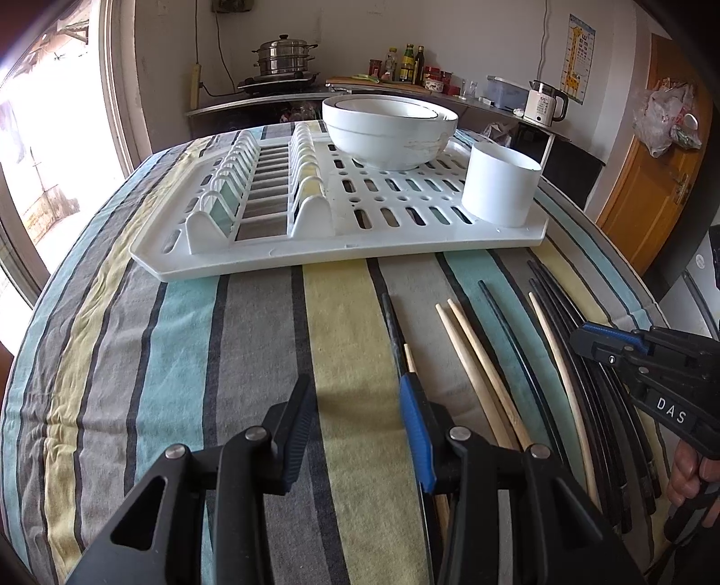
* **viewer distance to point (395, 178):** 272 mm
* **further back: point (239, 113) or point (360, 353):** point (239, 113)
* **closest between point (286, 134) and point (299, 419):** point (299, 419)
* **point (153, 124) z-depth:** 675 mm
* **Euclidean distance point (153, 124) to point (360, 353):** 1210 mm
* **range to point (518, 180):** 179 mm
